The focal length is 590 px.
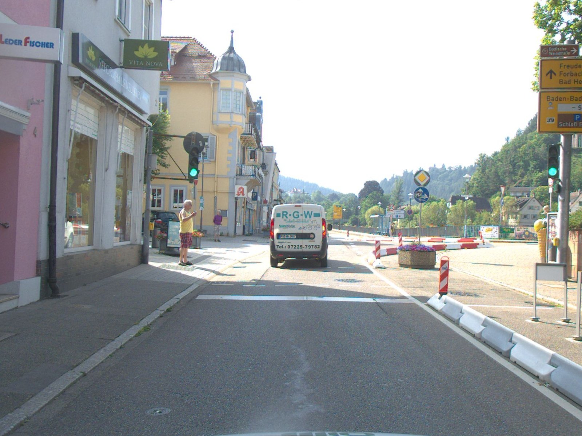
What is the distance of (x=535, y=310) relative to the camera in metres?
10.2

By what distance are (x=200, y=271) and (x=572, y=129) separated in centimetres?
1042

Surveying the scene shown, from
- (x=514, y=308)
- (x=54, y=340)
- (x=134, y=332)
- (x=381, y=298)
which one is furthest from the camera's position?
(x=381, y=298)

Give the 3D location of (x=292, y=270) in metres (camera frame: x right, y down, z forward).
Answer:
(0.05, 1.40, 16.48)

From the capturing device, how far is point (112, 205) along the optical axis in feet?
42.7

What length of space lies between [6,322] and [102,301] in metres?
2.02

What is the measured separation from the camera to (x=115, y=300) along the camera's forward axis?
9.70m

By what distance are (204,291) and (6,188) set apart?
14.2ft

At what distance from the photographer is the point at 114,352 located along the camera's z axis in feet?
21.1

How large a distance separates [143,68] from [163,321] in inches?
264

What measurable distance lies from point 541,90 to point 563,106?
2.30ft

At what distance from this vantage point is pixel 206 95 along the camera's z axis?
137 ft

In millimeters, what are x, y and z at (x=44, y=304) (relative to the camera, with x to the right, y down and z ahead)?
(-3729, 1251, 8936)

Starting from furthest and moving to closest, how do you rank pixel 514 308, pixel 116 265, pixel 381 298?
pixel 116 265
pixel 381 298
pixel 514 308

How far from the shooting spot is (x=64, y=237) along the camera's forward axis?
33.8ft

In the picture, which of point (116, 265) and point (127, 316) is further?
point (116, 265)

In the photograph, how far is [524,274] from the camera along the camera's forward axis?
53.3 ft

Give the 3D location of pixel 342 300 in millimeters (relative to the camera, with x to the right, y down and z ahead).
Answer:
(908, 1399, 10437)

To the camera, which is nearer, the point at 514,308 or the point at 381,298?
the point at 514,308

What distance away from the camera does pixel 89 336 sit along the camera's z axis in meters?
6.99

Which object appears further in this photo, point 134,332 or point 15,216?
point 15,216

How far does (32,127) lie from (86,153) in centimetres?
341

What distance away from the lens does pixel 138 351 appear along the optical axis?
21.4ft
